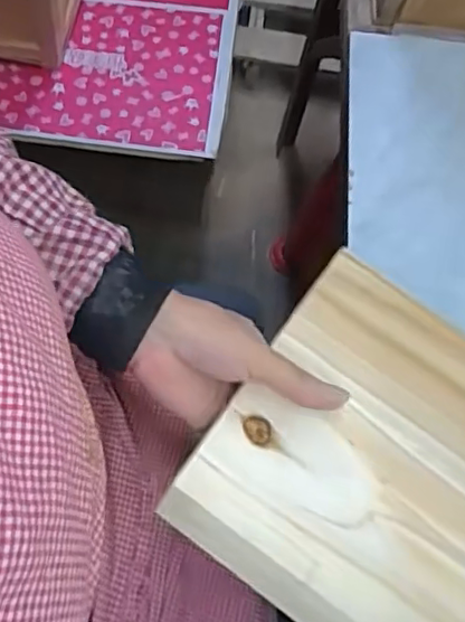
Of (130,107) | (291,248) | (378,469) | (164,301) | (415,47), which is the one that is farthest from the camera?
(291,248)

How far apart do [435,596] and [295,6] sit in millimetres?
1379

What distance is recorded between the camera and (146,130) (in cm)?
88.9

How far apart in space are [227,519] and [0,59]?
0.759 m

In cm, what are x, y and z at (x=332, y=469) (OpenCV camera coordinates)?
(5.9, 9.6, 44.3)

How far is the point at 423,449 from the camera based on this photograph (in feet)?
1.504

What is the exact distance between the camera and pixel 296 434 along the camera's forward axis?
1.465 feet

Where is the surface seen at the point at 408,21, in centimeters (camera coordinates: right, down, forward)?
(17.2, -28.9, 64.3)

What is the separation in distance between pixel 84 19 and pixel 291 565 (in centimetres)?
85.2

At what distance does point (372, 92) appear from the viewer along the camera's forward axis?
0.591 m

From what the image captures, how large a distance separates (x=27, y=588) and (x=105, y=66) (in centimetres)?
84.9

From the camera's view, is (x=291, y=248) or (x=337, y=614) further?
(x=291, y=248)

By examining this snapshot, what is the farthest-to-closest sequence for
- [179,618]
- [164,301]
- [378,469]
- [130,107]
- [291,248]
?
[291,248], [130,107], [179,618], [378,469], [164,301]

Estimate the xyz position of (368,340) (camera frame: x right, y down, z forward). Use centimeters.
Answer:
(9.0, 1.7, 47.9)

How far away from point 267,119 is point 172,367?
3.693 feet

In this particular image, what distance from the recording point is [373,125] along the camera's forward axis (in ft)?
1.924

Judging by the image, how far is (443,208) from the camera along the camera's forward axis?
571mm

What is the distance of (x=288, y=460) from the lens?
441mm

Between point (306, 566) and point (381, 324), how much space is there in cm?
16.7

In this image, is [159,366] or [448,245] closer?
[159,366]

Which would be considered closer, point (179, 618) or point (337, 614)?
point (337, 614)

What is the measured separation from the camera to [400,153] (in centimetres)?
58.2

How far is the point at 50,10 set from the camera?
798mm
